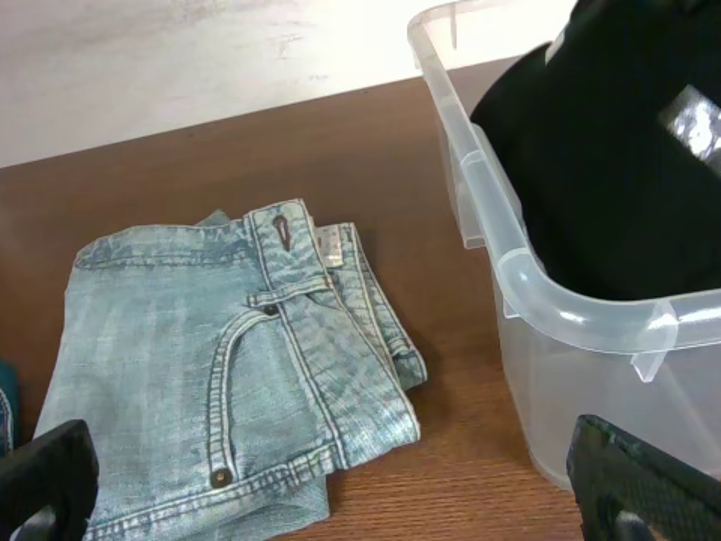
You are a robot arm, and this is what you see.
[INFO] the point at (253,238) camera distance: 33.3 cm.
[INFO] the point at (567,408) camera distance: 17.7 cm.
[INFO] the point at (491,197) camera distance: 16.5 cm.
[INFO] the point at (439,388) camera distance: 26.9 cm.
[INFO] the point at (651,388) camera distance: 15.6 cm.
